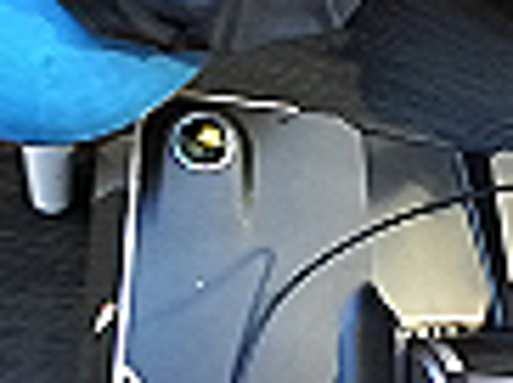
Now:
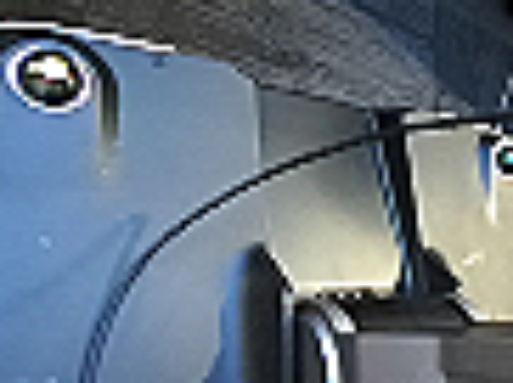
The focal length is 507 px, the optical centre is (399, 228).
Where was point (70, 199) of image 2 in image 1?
[218, 247]
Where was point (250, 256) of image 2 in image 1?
[363, 294]
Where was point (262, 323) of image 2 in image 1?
[376, 358]
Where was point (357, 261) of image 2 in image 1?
[450, 296]
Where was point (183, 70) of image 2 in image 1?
[301, 125]
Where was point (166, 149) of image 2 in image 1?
[291, 199]
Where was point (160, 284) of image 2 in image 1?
[289, 321]
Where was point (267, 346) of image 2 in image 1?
[380, 379]
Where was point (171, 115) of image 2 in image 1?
[295, 168]
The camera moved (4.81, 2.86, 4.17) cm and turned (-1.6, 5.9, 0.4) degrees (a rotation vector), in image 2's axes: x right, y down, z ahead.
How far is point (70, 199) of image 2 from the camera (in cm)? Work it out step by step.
Same point in image 1: (218, 247)
Lens distortion: small
Corrected for the turn = (218, 247) rotated by (1.6, -5.9, -0.4) degrees = (157, 235)
Disparity in x = 157 - 70 = 87 px
Pixels from centre = 157 - 399 = -242 px
Depth = (focal length * move right - pixels from centre * move ahead) / disparity = (507 * 4.81 - (-242) * 4.17) / 87 = (2438.67 - (-1009.14)) / 87 = 3447.81 / 87 = 39.6 cm
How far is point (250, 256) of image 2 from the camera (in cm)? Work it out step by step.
Same point in image 1: (363, 294)
Lens distortion: small
Corrected for the turn = (363, 294) rotated by (1.6, -5.9, -0.4) degrees = (311, 281)
Disparity in x = 311 - 250 = 61 px
Pixels from centre = 311 - 399 = -88 px
Depth = (focal length * move right - pixels from centre * move ahead) / disparity = (507 * 4.81 - (-88) * 4.17) / 61 = (2438.67 - (-366.96)) / 61 = 2805.63 / 61 = 46.0 cm
